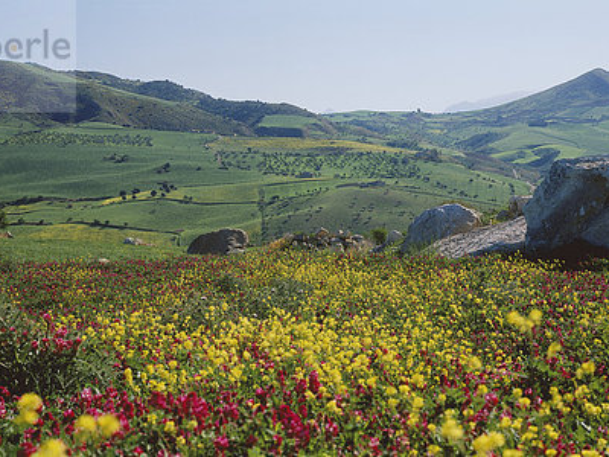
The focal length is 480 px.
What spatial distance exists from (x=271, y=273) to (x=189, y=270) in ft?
11.8

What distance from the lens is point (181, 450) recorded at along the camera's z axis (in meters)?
4.43

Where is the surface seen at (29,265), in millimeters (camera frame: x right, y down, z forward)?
(-12705, 1732, 22239)

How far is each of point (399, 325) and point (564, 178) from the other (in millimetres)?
13216

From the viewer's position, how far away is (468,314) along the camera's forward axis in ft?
36.3

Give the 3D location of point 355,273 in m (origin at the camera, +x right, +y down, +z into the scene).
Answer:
(1.94, 1.72, 18.38)

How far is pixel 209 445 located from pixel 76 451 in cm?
122

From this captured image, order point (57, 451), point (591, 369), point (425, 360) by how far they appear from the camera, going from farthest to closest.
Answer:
point (425, 360), point (591, 369), point (57, 451)

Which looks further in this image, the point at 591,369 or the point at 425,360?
the point at 425,360

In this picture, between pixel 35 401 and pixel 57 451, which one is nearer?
pixel 57 451

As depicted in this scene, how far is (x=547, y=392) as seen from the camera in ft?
23.4

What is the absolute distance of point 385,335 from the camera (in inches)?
334

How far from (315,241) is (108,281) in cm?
1650

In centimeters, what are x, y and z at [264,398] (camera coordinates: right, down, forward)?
(-47, 196, 554)

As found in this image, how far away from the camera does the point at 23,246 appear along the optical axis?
33.9 metres

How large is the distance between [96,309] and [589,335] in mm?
12514

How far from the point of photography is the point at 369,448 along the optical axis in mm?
4771

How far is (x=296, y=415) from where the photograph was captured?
487cm

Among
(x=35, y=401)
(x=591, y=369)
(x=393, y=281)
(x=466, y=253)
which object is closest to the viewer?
(x=35, y=401)

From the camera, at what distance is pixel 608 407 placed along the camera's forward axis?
5268 millimetres

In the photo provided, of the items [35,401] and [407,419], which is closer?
[35,401]

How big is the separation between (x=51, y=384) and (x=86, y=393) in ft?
4.18

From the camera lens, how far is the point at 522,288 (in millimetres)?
13238
